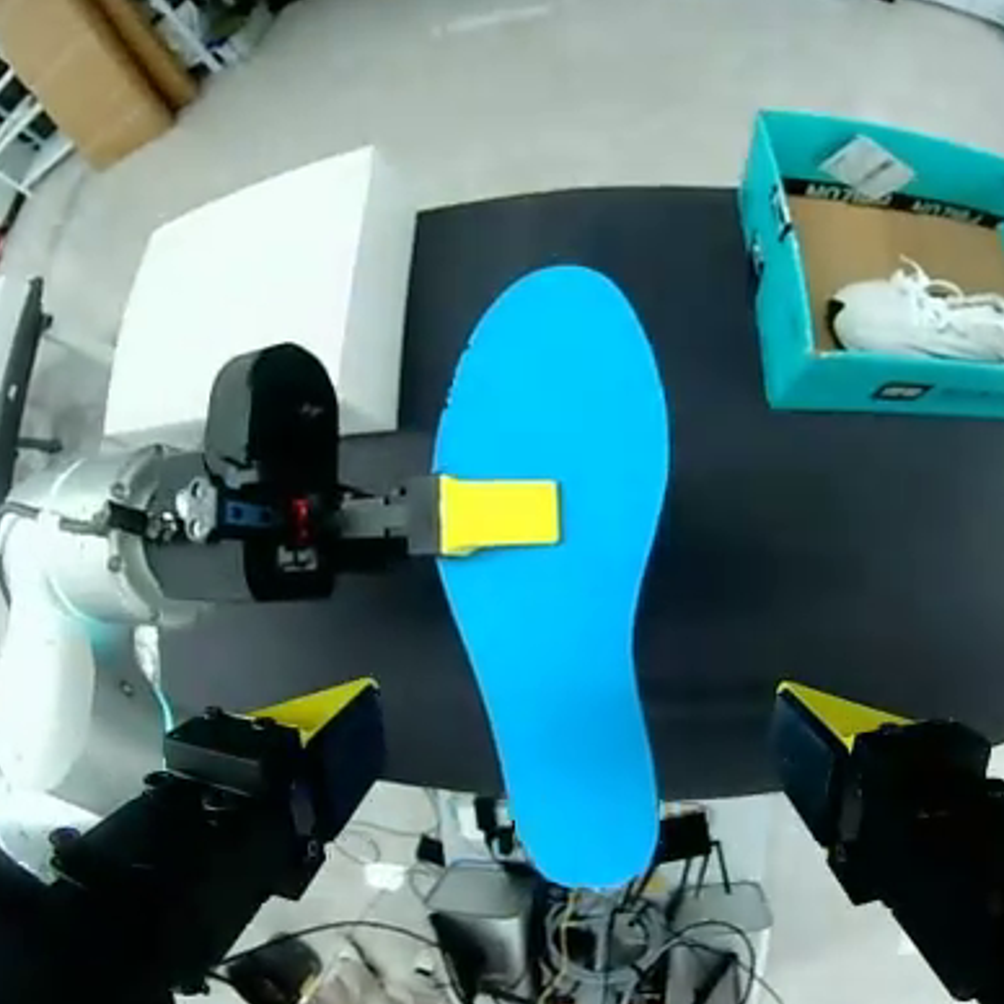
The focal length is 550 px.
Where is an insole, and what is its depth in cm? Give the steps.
Position in the image: (557, 392)
Opposite edges: (441, 577), (640, 577)
Span in the image = 640 - 441 = 199 px
Real span ~ 7.4 cm
Depth = focal length * real span / span in the image = 550 * 7.4 / 199 = 20.5 cm
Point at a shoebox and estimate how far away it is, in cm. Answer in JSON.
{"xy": [839, 197], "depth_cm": 55.2}
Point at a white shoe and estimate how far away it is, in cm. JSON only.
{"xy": [906, 314], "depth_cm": 47.2}
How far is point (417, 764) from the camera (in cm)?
54.1
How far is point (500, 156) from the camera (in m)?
1.513
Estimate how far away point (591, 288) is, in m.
0.207
